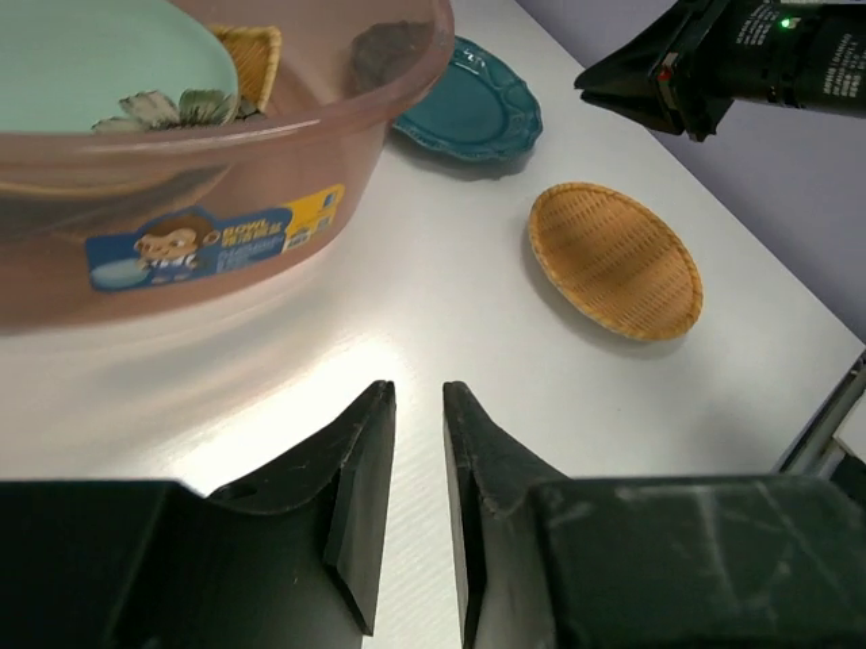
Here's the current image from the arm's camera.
Q: Which way, right or left, should the woven triangular plate @ 252,54 be shifted to be centred horizontally in the image?
A: Right
Q: Which way, closer to the camera or farther from it, must the woven triangular plate @ 252,54 be carried to arrive at the plastic bin @ 204,204?
A: Closer
Q: which way does the plastic bin @ 204,204 move in the image to get to the woven triangular plate @ 252,54, up or down?
A: Up
Q: From the camera's view, is the plastic bin @ 204,204 to the left of my hand? Reply YES or NO.
A: YES
